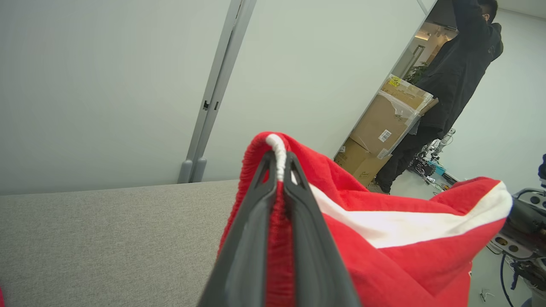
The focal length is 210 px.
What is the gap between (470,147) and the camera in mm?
2736

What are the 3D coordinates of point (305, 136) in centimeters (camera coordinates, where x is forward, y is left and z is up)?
(108.3, -17.2, 5.6)

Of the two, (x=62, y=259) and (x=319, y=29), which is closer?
(x=62, y=259)

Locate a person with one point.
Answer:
(456,76)

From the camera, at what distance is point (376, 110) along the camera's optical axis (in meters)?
1.22

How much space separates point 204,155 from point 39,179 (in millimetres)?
463

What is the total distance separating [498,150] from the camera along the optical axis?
255.8 centimetres

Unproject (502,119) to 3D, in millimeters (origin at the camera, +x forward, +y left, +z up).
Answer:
(2503, -2948, 356)

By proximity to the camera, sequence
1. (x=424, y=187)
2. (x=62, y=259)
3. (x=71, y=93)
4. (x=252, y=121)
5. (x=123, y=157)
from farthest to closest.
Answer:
(x=424, y=187), (x=252, y=121), (x=123, y=157), (x=71, y=93), (x=62, y=259)

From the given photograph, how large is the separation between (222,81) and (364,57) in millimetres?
693

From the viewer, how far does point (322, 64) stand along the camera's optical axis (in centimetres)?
85.5

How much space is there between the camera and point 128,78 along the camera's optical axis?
1.673 ft

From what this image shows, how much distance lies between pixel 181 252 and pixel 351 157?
47.29 inches

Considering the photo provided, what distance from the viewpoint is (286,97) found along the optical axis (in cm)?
85.6

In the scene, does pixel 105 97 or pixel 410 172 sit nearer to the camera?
pixel 105 97

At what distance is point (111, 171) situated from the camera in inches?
24.59

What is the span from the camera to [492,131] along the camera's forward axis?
258.0 cm

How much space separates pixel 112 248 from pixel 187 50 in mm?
479
